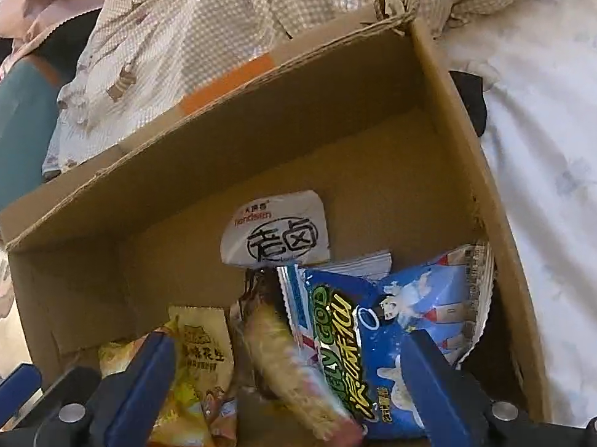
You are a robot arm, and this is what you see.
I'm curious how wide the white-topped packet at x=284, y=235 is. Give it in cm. 4.3 cm
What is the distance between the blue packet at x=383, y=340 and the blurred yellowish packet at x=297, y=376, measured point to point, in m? 0.063 m
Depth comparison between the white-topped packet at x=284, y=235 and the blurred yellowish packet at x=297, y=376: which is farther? the white-topped packet
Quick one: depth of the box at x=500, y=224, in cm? 10.6 cm
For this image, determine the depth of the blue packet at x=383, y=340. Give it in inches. 6.2 in
